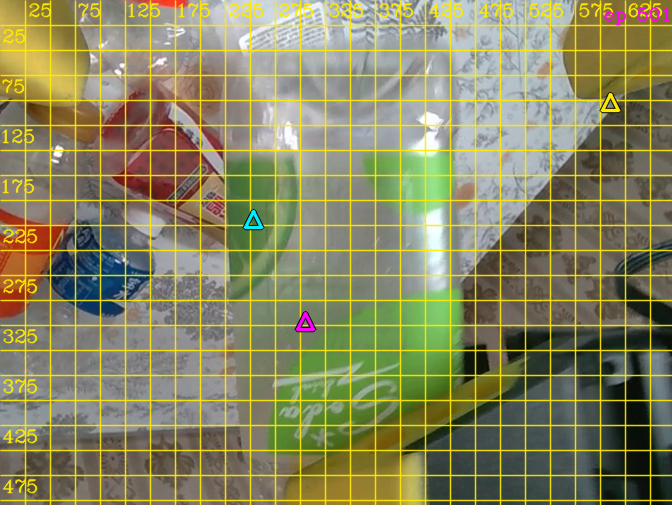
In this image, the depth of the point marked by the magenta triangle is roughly 11.2 centimeters.
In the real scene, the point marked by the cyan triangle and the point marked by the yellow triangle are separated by 67.4 centimeters, point to point.
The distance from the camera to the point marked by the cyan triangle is 11.4 centimeters.
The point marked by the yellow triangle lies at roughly 63.6 centimeters from the camera.
